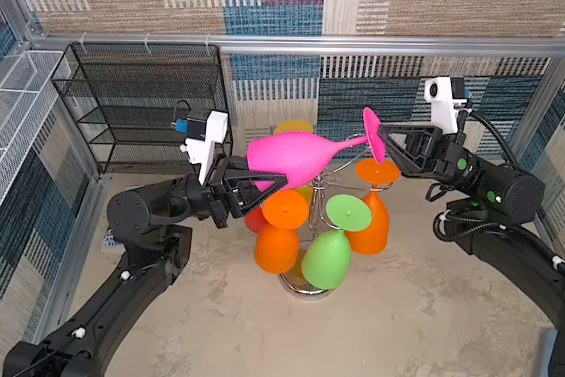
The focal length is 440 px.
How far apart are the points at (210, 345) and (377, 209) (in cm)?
44.7
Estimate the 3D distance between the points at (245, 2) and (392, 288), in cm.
70.1
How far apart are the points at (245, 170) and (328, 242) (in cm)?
23.6
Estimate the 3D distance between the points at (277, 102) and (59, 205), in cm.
60.9
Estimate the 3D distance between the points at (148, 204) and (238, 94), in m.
0.645
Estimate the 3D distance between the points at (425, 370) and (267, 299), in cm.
35.4
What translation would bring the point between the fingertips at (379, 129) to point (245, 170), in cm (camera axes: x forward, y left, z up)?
-0.8, 18.0, -5.5
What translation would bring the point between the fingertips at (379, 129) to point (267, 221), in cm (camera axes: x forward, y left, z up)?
8.9, 15.5, -12.7
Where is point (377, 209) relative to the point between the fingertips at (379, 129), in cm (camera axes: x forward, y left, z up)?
20.1, -3.9, -11.0
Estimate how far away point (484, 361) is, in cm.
88.0
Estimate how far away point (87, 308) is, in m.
0.500
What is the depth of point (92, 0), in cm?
90.1
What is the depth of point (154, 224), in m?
0.545
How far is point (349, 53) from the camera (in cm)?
102.8
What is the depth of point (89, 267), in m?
1.032
